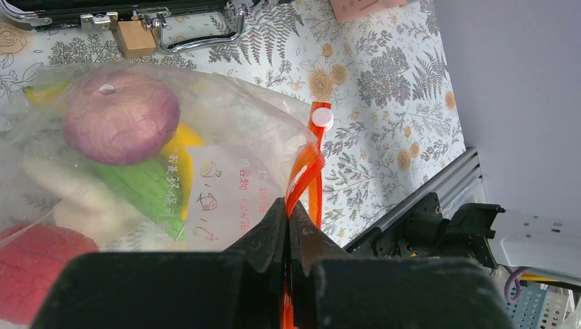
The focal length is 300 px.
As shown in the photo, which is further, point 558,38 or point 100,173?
point 558,38

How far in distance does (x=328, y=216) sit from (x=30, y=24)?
1.216 ft

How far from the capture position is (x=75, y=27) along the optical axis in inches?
10.26

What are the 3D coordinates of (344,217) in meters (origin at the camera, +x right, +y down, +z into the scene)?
(0.079, 0.075, 0.443)

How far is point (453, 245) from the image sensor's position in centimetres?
42.9

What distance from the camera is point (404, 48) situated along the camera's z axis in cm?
54.3

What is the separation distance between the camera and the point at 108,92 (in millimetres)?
209

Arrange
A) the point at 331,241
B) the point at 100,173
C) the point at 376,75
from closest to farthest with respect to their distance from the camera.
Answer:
the point at 331,241, the point at 100,173, the point at 376,75

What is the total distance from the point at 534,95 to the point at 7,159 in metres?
0.782

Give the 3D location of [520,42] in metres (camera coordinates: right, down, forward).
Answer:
(0.432, -0.236, 0.550)

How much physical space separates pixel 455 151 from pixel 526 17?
271 mm

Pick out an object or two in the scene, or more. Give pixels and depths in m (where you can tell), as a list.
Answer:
- purple ball [122, 118]: 0.206 m
- orange-red zipper [308, 171]
- zip-top bag [225, 137]

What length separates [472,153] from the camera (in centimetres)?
67.9

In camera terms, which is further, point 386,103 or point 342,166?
point 386,103

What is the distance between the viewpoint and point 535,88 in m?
0.561

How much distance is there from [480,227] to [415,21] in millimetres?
401

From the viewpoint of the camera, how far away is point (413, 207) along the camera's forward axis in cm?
52.9

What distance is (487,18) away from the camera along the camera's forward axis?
1.878 ft
